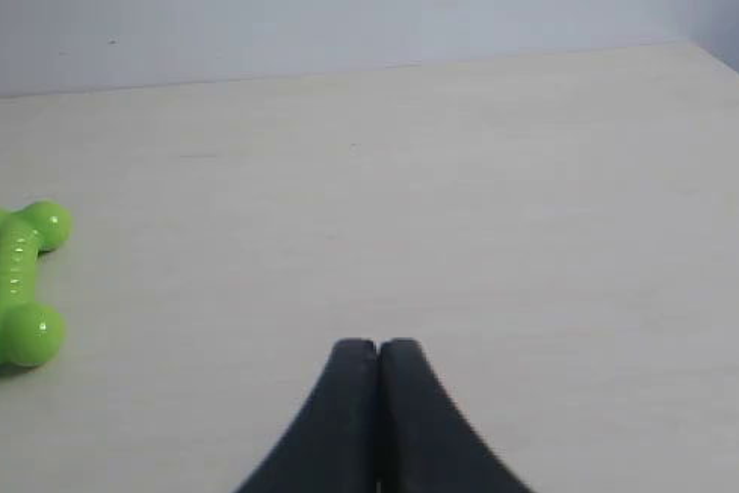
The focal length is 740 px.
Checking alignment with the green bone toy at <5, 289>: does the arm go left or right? left
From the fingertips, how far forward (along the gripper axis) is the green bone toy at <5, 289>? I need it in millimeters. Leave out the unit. 244
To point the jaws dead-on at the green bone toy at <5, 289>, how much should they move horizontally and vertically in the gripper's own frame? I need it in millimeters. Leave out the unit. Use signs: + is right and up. -186, -110
